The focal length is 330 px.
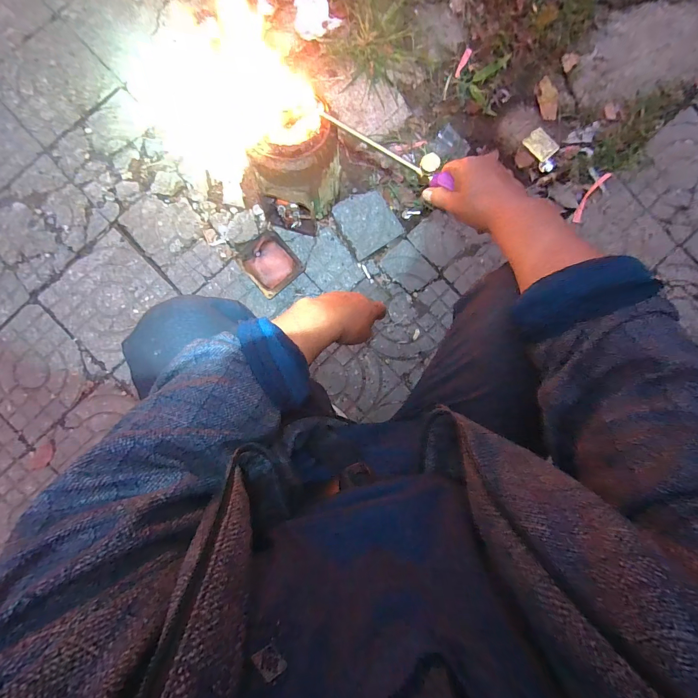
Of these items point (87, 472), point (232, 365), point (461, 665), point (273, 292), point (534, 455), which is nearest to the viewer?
point (461, 665)

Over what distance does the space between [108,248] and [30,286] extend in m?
0.199

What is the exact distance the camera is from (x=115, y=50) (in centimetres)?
82.0

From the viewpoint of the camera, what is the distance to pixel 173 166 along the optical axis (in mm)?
796

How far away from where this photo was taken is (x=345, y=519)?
0.245 meters

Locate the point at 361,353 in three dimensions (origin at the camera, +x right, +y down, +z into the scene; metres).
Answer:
(0.030, 0.012, 0.807)

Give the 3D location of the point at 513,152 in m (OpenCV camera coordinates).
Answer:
(0.426, -0.507, 0.854)

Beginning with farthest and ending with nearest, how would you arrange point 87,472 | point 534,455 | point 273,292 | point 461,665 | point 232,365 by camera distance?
point 273,292 → point 232,365 → point 534,455 → point 87,472 → point 461,665

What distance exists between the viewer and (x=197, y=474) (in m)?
0.250

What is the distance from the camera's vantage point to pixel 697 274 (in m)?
0.836

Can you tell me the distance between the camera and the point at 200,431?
0.267 m

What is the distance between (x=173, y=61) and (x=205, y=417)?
99.1cm

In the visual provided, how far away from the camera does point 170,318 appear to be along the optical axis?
0.365 meters

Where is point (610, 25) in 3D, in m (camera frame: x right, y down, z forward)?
(0.664, -0.821, 0.838)

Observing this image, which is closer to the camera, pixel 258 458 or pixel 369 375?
pixel 258 458

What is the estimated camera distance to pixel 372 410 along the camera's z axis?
0.808 metres

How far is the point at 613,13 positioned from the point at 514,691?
4.451 feet

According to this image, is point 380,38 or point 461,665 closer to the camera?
point 461,665

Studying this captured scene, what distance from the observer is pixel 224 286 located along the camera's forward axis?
792mm

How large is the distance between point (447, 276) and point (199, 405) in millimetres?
702

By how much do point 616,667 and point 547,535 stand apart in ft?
0.245

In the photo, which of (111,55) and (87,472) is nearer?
(87,472)

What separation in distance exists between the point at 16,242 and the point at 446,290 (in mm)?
1035
